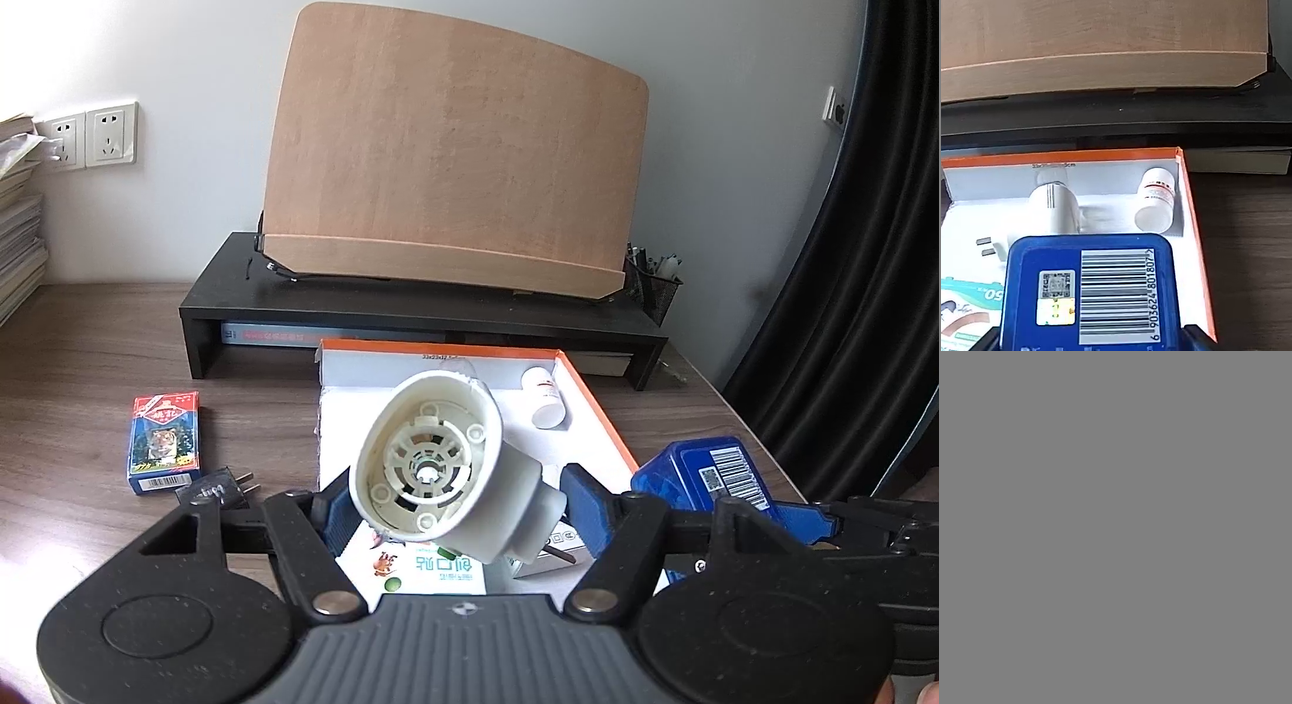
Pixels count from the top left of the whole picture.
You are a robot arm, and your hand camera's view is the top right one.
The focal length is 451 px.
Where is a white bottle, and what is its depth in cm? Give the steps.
Pixel: (1155, 201)
Edge pixels: (1137, 198), (1174, 202)
Span in pixels = sqrt((1174 - 1137)^2 + (202 - 198)^2) = 37 px
Physical span: about 3.1 cm
Depth = focal length * physical span / span in pixels = 451 * 3.1 / 37 = 37.8 cm
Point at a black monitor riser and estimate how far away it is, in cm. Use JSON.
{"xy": [1078, 134], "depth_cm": 38.9}
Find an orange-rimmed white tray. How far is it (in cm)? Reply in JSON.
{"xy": [1194, 240], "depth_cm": 30.6}
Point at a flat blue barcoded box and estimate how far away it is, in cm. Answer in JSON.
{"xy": [1089, 348], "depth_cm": 12.0}
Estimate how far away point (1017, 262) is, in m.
0.138
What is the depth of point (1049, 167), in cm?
40.8
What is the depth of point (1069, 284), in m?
0.133
